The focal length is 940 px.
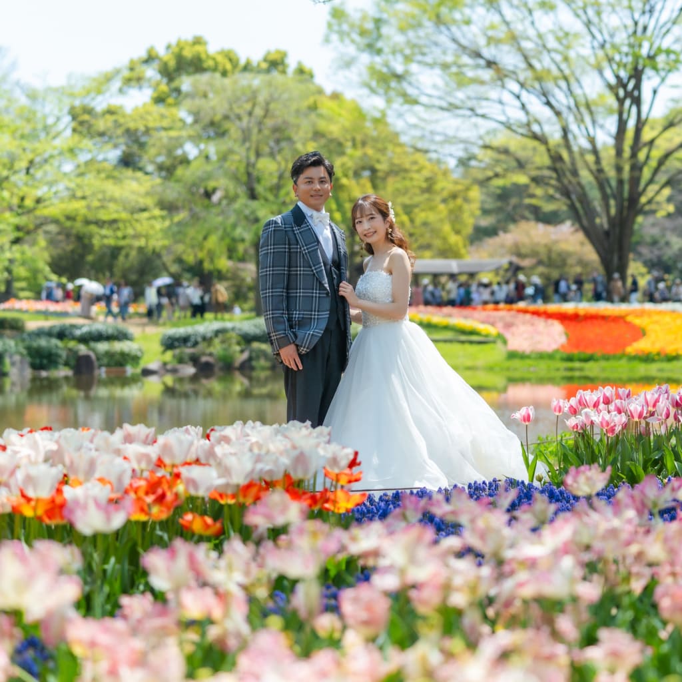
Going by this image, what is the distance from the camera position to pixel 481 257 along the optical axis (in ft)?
160

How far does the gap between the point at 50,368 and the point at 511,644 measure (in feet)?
59.4

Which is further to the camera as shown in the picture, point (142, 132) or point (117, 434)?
point (142, 132)

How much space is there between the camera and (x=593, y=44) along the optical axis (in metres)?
23.3

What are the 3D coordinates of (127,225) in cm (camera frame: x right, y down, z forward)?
(-568, -308, 2492)

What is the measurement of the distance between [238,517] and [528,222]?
45803 mm

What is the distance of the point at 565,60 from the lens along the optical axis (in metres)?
23.7

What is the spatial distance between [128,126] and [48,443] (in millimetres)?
25050

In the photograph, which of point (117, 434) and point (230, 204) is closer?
point (117, 434)

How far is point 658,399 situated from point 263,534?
2.84 meters

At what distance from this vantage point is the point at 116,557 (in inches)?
112

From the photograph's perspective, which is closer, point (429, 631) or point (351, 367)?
point (429, 631)

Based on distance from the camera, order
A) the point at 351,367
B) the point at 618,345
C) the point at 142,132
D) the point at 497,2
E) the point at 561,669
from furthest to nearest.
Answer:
the point at 142,132 → the point at 497,2 → the point at 618,345 → the point at 351,367 → the point at 561,669

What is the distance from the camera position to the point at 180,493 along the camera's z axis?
9.95 feet

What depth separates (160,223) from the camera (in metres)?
26.7

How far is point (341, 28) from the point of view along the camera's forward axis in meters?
24.8

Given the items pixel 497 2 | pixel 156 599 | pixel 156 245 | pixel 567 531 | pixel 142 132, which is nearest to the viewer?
pixel 567 531

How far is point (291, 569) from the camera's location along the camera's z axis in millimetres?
1967

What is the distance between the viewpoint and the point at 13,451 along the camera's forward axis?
3203 millimetres

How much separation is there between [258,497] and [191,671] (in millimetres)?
990

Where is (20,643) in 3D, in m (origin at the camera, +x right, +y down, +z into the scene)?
(-0.76, 0.71, 2.21)

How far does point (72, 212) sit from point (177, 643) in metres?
22.3

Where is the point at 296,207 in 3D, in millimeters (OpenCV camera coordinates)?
(-252, -761, 5332)
